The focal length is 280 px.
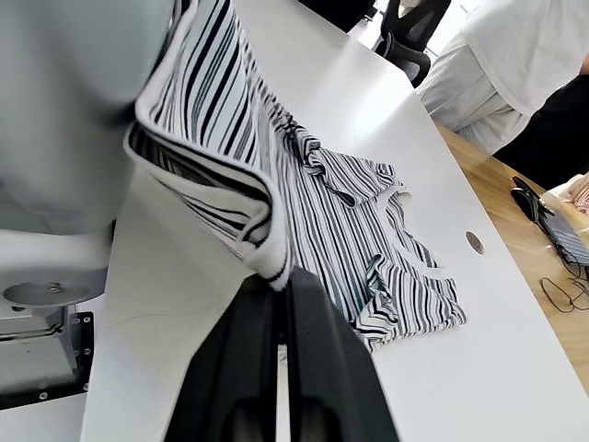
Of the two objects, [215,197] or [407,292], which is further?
[407,292]

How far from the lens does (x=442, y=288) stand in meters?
0.334

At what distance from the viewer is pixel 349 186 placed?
350 millimetres

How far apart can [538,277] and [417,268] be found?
39.5cm

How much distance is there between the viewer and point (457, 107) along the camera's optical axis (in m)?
0.850

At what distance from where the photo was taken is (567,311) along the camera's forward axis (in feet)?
1.718

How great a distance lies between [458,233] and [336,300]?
315 mm

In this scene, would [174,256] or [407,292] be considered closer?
[174,256]

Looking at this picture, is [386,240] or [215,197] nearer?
[215,197]

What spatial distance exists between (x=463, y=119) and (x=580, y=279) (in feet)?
1.766

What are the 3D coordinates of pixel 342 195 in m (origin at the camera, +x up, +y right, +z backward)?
(0.055, 0.061, -0.335)

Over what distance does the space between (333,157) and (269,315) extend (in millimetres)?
325

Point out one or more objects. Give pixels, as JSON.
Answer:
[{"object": "wooden desk", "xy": [521, 241]}]

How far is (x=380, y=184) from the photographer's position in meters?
0.390

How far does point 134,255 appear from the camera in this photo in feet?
0.652

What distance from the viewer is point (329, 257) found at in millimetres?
265

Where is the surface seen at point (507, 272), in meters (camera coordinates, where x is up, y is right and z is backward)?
(-0.050, 0.352, -0.457)

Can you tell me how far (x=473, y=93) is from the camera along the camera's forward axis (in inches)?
32.35
